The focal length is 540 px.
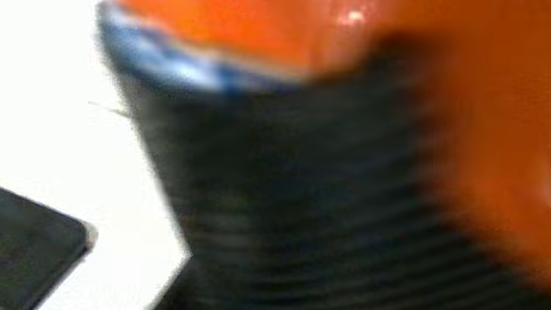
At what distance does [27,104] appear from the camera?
0.244 metres

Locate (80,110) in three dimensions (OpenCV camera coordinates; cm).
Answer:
(-7.7, -1.7, 23.5)

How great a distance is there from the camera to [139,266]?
172 millimetres

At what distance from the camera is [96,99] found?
0.237m

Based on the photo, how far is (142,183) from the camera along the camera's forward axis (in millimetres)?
199

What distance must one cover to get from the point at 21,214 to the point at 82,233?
0.081 feet

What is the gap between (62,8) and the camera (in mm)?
227

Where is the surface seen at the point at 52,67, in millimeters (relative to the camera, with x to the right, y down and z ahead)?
(-91, -35, 245)

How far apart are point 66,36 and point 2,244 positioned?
0.291 feet

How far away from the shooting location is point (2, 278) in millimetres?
176

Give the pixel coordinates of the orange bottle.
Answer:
(470, 79)

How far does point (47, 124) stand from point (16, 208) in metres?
0.047

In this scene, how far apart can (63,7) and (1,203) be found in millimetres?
79

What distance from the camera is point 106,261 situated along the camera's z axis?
17.7 centimetres

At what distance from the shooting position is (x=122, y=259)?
176 millimetres
